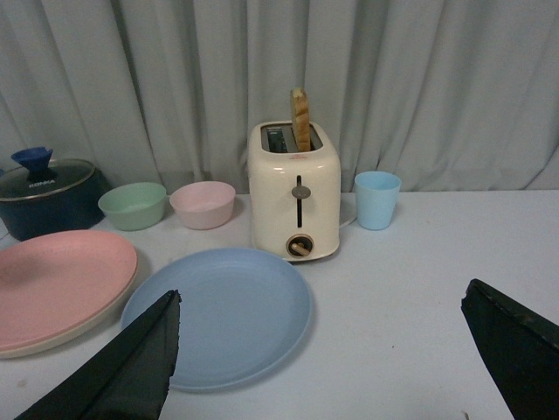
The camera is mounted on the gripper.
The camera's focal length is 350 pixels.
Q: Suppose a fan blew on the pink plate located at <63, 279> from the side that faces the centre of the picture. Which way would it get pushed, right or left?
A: left
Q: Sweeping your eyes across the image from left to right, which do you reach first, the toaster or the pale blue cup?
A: the toaster
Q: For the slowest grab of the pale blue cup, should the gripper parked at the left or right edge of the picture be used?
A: left
